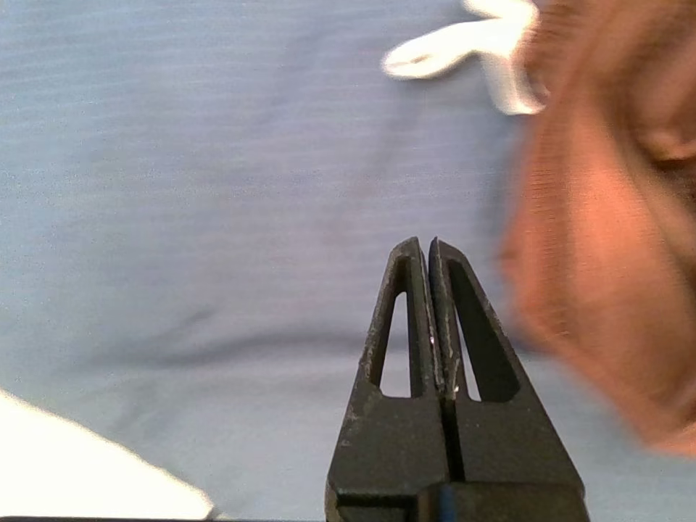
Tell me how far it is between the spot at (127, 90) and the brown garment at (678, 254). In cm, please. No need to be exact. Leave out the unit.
22
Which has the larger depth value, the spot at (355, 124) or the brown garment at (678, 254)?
spot at (355, 124)
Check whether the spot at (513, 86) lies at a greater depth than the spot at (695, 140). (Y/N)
Y.
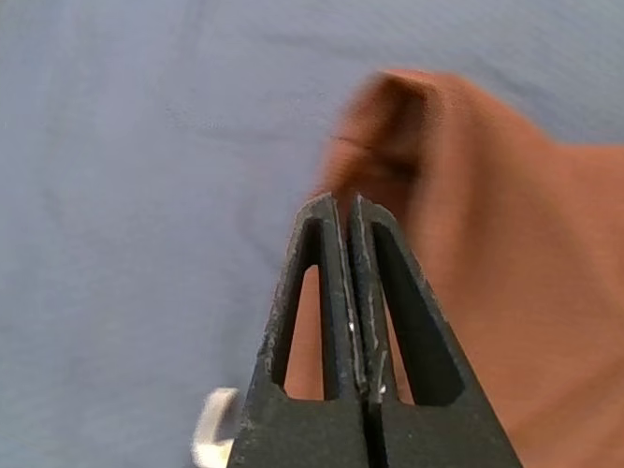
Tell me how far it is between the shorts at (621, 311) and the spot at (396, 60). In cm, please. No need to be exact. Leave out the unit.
17
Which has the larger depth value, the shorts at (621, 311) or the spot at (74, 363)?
spot at (74, 363)
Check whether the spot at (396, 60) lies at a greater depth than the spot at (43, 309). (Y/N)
Y.
